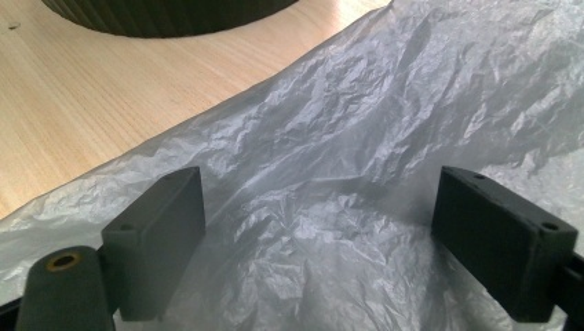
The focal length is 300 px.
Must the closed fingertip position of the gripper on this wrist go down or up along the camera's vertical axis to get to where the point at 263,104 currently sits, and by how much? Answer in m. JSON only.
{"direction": "up", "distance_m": 0.033}

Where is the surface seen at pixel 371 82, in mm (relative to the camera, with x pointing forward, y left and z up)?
(136, -36, 38)

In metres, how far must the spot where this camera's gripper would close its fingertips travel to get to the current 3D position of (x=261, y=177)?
0.02

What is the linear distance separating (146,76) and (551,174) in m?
0.17

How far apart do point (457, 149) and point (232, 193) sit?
9.0 centimetres

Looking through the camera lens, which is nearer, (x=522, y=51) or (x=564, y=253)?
(x=564, y=253)

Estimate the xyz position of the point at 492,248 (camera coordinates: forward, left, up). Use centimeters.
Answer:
(6.8, -4.6, -1.9)

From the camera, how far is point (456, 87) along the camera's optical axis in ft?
0.44

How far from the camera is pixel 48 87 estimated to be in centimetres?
13.6

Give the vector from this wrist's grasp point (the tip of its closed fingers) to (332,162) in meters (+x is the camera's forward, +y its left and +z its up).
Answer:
(0.004, -0.007, 0.008)

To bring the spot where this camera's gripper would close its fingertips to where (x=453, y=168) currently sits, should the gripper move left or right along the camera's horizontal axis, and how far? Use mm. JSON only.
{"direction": "right", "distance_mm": 37}

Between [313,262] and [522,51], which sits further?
[522,51]

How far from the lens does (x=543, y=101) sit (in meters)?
0.13

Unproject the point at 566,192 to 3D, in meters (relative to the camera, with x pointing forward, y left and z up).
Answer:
(0.109, -0.101, -0.010)

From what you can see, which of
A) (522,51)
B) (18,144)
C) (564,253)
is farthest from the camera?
(522,51)

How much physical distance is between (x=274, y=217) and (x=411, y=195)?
0.05 metres

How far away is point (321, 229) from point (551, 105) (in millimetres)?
116

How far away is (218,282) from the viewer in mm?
91

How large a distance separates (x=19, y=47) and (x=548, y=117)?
247 mm

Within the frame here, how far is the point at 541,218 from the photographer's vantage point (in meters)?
0.06

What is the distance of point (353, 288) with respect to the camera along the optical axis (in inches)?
3.71

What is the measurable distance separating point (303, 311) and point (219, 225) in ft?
0.13

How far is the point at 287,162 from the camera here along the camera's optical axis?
0.12 m

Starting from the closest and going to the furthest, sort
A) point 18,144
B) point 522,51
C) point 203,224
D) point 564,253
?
1. point 564,253
2. point 203,224
3. point 18,144
4. point 522,51

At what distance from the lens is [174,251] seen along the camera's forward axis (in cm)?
7.3

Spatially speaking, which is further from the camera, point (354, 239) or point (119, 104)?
point (119, 104)

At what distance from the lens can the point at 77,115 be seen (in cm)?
12.8
